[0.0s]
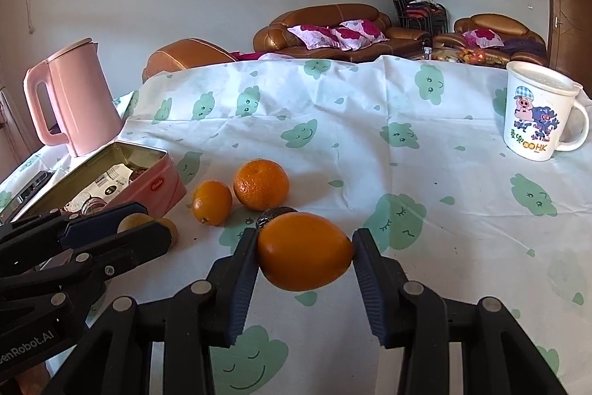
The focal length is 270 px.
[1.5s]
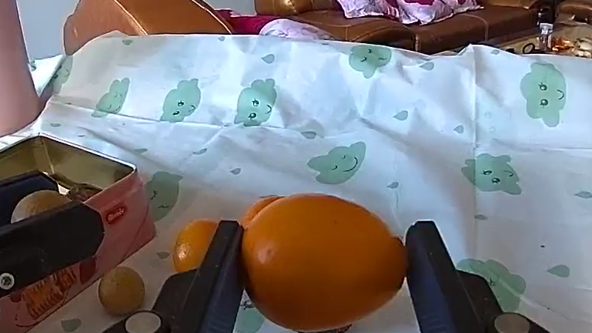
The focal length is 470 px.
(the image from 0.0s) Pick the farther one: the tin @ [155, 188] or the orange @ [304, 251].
tin
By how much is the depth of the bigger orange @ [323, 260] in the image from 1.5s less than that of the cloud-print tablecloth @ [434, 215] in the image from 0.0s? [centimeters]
9.7
